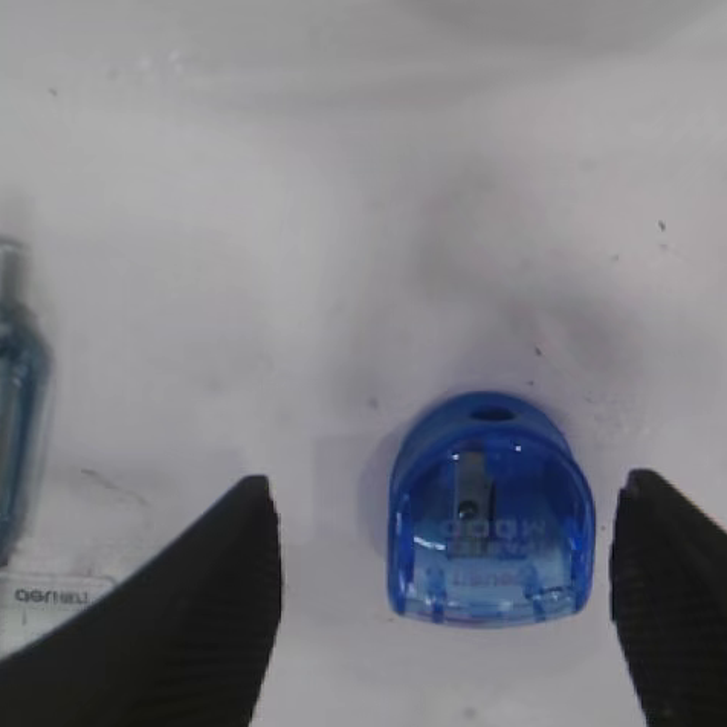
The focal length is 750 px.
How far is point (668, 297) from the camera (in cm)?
13.7
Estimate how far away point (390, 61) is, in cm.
12.5
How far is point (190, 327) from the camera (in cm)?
13.4
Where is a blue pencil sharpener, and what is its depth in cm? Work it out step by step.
Location: (489, 541)
Edges: (491, 393), (491, 625)
Span in pixels = 625 − 393 = 232 px
True span ≈ 4.1 cm
Depth = focal length × true span / span in pixels = 750 × 4.1 / 232 = 13.3 cm
